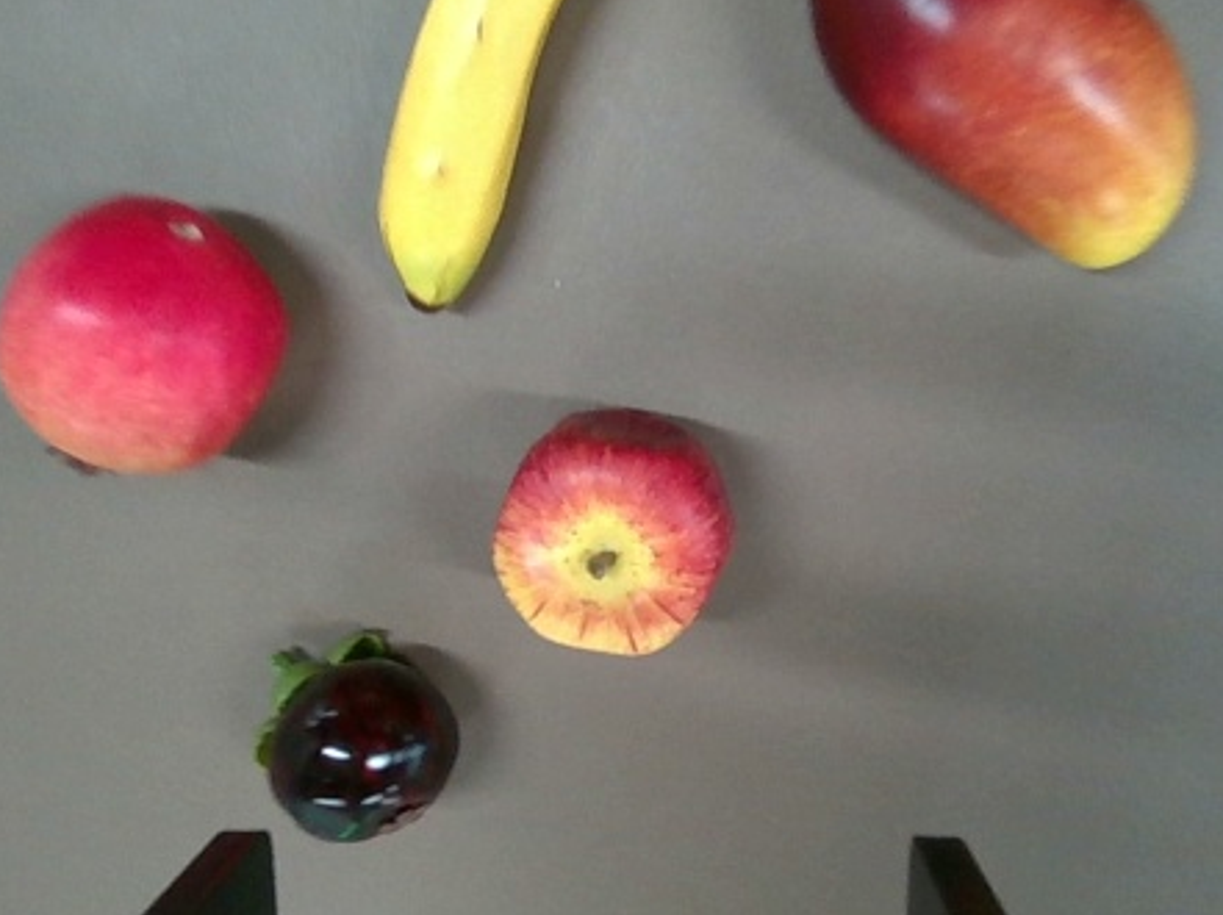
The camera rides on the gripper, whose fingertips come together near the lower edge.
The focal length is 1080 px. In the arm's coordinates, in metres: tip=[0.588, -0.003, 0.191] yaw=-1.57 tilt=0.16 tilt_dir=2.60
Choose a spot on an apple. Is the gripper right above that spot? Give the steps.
Apple: at (614, 530)
Going straight down, the gripper lands at: (659, 605)
Error right in the picture: about -0.012 m
Error up in the picture: about 0.022 m
Picture right, in the arm's axes = (cos(yaw), sin(yaw)) = (cos(-1.57), sin(-1.57)) = (0.001, -1.000)
Picture up, in the arm's axes = (-sin(yaw), cos(yaw)) = (1.000, 0.001)
Move = error right * picture right + error up * picture up = -0.012 * (0.001, -1.000) + 0.022 * (1.000, 0.001) = (0.022, 0.012) m
Target = tip + move = (0.588, -0.003) + (0.022, 0.012) = (0.610, 0.009) m
Length of the move = sqrt(0.022^2 + 0.012^2) = 0.025 m
Lined up (within 0.02 m)? 0.025 >= 0.02, so no
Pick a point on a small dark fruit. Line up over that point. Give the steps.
Small dark fruit: at (356, 752)
Going straight down, the gripper lands at: (659, 605)
Error right in the picture: about -0.096 m
Error up in the picture: about -0.054 m
Picture right, in the arm's axes = (cos(yaw), sin(yaw)) = (cos(-1.57), sin(-1.57)) = (0.001, -1.000)
Picture up, in the arm's axes = (-sin(yaw), cos(yaw)) = (1.000, 0.001)
Move = error right * picture right + error up * picture up = -0.096 * (0.001, -1.000) + (-0.054) * (1.000, 0.001) = (-0.054, 0.096) m
Target = tip + move = (0.588, -0.003) + (-0.054, 0.096) = (0.534, 0.093) m
Length of the move = sqrt((-0.054)^2 + 0.096^2) = 0.110 m
Lined up to begin with (within 0.02 m)? 0.110 >= 0.02, so no
